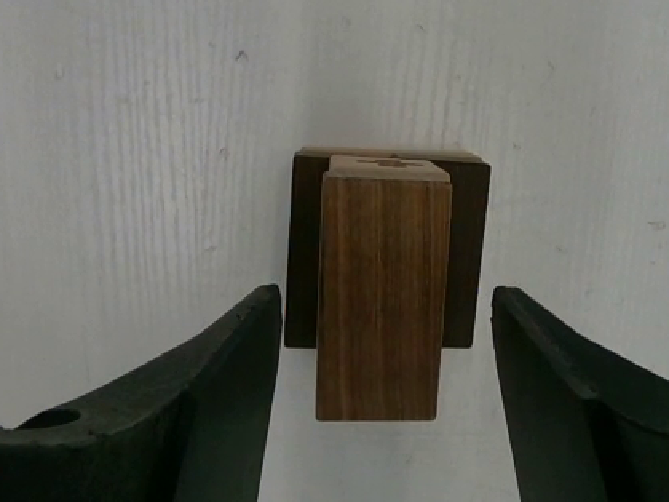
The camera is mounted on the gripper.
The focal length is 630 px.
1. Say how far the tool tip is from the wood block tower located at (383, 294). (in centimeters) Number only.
0.4
